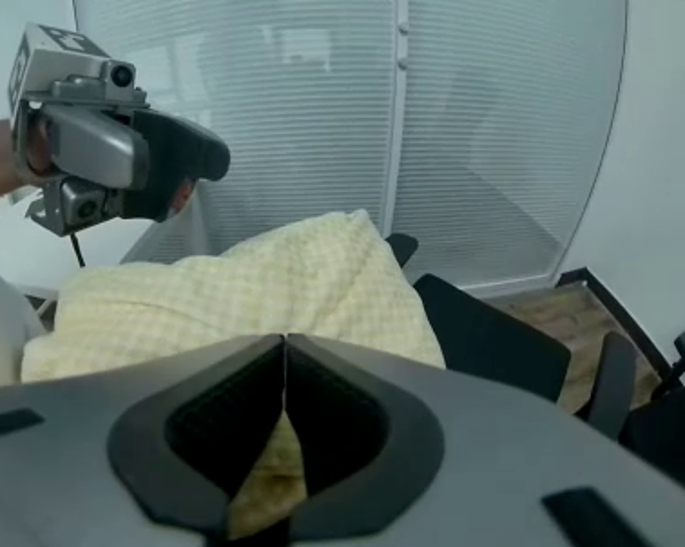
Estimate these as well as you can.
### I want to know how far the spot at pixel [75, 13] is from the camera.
Maybe 369 mm.

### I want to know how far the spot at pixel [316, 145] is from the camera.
Maybe 852 mm.

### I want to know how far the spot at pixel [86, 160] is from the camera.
Maybe 96 mm.

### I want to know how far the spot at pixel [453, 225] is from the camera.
Maybe 1138 mm.

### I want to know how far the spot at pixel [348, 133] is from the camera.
Maybe 836 mm.

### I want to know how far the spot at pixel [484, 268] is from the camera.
Maybe 1336 mm.

